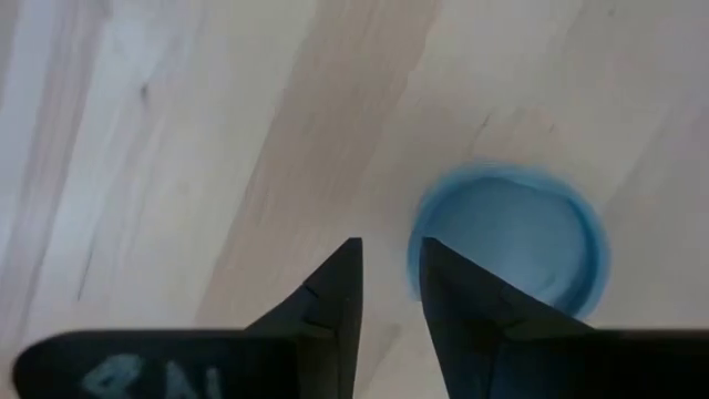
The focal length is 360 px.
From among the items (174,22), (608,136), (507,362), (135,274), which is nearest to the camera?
(507,362)

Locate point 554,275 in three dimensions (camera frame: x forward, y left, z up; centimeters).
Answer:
(14.6, -8.2, -3.2)

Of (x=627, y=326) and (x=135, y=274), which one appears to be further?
(x=135, y=274)

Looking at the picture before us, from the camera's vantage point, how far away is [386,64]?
0.15 meters

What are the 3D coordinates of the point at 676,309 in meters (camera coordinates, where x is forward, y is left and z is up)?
(0.142, -0.129, -0.045)

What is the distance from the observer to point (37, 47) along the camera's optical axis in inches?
6.97

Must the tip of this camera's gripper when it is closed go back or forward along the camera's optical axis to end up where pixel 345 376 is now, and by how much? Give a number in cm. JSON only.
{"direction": "back", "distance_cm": 3.5}

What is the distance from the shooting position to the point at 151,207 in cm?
18.0

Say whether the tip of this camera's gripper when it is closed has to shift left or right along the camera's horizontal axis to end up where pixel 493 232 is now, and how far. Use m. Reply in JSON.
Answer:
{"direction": "right", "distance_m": 0.047}

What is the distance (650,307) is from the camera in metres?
0.14

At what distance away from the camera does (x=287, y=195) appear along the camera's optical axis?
165mm

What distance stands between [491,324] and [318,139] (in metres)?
0.11

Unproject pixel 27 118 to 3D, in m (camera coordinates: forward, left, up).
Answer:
(0.185, 0.170, 0.040)

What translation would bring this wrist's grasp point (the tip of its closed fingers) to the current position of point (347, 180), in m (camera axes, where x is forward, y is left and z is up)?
(0.049, 0.013, 0.025)

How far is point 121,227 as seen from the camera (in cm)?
18.6

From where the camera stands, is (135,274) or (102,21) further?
(135,274)

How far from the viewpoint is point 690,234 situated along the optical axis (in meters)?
0.14

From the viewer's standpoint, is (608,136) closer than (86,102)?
Yes

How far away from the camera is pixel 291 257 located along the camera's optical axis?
0.17m

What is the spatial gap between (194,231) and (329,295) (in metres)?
0.13

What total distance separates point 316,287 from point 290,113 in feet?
0.34

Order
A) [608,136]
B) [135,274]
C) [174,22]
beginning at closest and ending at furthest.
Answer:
1. [608,136]
2. [174,22]
3. [135,274]

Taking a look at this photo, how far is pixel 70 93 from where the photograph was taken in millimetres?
178

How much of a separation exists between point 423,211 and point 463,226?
1.8 centimetres

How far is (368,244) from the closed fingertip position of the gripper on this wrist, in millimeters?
53

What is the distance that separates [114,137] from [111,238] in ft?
0.17
